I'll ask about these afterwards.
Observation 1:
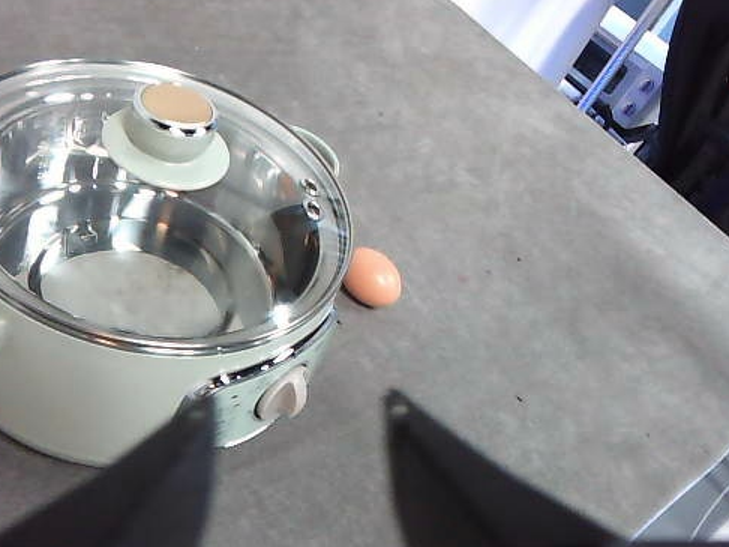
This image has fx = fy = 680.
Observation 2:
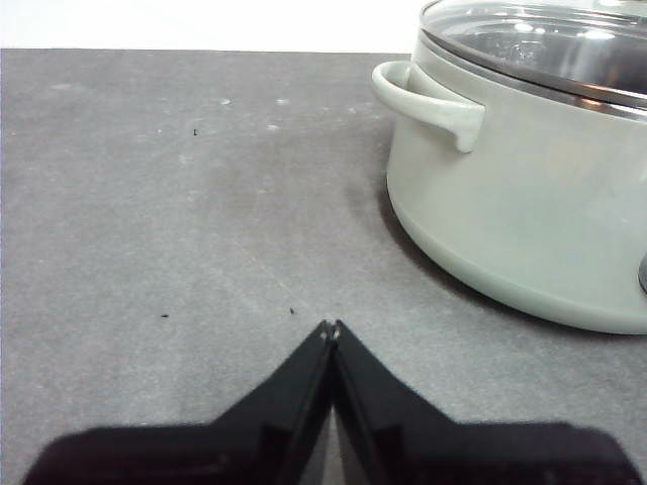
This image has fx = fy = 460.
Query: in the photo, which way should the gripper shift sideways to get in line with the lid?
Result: Right.
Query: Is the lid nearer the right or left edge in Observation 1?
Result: Left.
